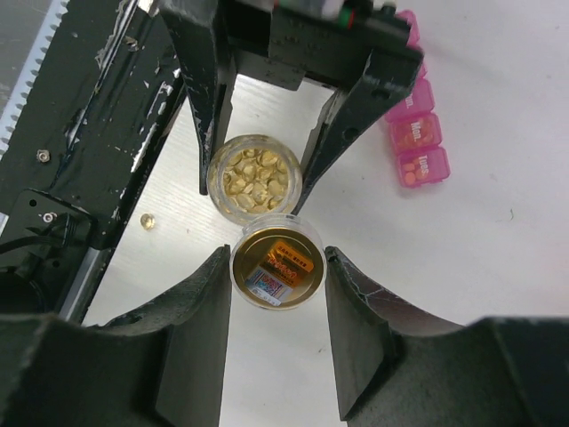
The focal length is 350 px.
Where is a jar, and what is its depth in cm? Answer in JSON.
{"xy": [253, 175], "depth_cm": 19.4}
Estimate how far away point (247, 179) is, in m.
0.194
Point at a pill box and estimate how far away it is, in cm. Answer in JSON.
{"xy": [423, 166], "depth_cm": 28.3}
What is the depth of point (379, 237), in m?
0.307
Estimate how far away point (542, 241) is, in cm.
30.6
